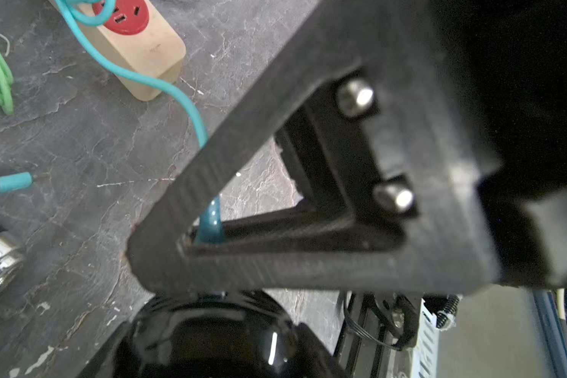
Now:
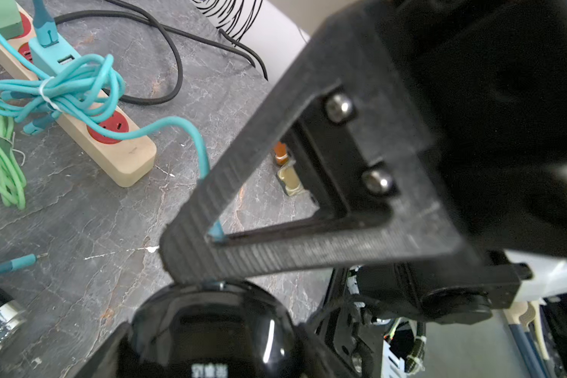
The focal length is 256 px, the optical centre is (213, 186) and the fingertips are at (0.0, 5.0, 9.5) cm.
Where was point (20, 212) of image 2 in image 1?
[9, 119]
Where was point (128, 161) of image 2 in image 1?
[147, 64]
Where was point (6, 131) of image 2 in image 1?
out of view
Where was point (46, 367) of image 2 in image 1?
[55, 314]
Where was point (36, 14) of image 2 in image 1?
out of view
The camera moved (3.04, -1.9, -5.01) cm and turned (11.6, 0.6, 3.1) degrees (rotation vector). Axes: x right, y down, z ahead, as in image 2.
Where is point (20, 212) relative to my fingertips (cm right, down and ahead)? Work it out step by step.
Match in image 1: (9, 119)
Lens distortion: small, but non-square pixels can throw off triangulation
Depth by eye ≈ 20.5 cm
Right of the camera = (x − centre x) × depth ÷ focal length = (20 − 213) × 20.5 ÷ 256 = -15.5 cm
Down from the camera = (y − centre y) × depth ÷ focal length = (212 − 186) × 20.5 ÷ 256 = 2.1 cm
Offset = (right, down, depth) − fingertips = (-15.5, 2.1, 20.5) − (0.0, 5.0, 9.5) = (-15.5, -2.9, 11.0) cm
Between the fingers? no
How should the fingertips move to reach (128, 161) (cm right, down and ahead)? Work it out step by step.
Match in image 1: (147, 64)
Lens distortion: small, but non-square pixels can throw off triangulation
Depth by eye ≈ 23.9 cm
Right of the camera = (x − centre x) × depth ÷ focal length = (128 − 213) × 23.9 ÷ 256 = -7.9 cm
Down from the camera = (y − centre y) × depth ÷ focal length = (161 − 186) × 23.9 ÷ 256 = -2.3 cm
Offset = (right, down, depth) − fingertips = (-7.9, -2.3, 23.9) − (0.0, 5.0, 9.5) = (-7.9, -7.3, 14.4) cm
Between the fingers? no
